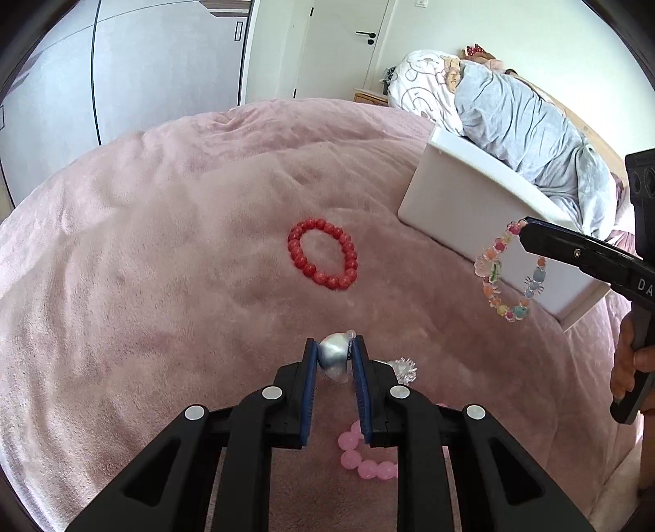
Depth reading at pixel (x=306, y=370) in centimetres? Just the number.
9.6
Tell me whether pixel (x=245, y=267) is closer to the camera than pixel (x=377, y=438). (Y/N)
N
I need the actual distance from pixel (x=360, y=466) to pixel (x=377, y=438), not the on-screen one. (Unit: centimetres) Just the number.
7.7
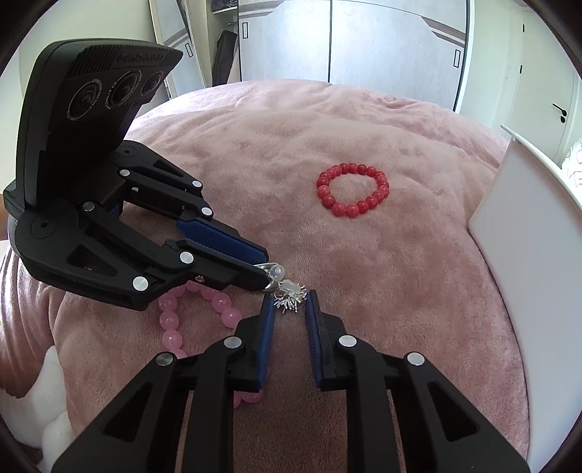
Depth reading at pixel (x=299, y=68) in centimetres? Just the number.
120.1
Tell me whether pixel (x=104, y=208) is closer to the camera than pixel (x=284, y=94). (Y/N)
Y
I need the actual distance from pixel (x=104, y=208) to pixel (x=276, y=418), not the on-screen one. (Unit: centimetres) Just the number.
13.9
